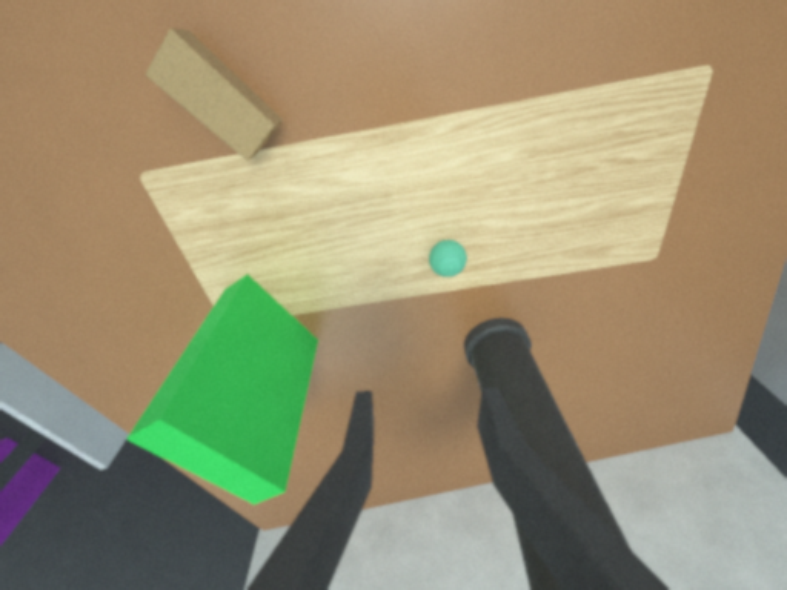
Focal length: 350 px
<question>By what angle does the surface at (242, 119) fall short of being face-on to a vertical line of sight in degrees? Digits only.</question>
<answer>0</answer>
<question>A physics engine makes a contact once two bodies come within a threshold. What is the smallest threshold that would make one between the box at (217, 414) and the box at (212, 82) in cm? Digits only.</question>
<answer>14.3</answer>
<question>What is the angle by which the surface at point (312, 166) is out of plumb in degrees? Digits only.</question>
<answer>90</answer>
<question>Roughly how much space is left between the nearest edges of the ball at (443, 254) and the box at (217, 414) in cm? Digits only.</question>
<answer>19.1</answer>
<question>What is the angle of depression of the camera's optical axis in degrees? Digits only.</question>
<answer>55</answer>
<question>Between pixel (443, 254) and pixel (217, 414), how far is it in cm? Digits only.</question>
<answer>26.0</answer>
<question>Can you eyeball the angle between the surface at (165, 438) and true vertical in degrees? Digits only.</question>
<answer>90</answer>
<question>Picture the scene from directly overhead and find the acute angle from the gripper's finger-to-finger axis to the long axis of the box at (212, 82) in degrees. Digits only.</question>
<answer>46</answer>
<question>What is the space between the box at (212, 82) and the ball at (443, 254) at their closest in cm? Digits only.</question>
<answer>19.3</answer>
